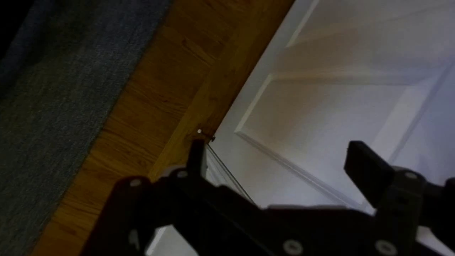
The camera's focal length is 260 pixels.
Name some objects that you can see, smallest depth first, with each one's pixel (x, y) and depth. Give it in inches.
- white panel door: [333, 73], 23.4 in
- gray rug: [63, 72], 37.9 in

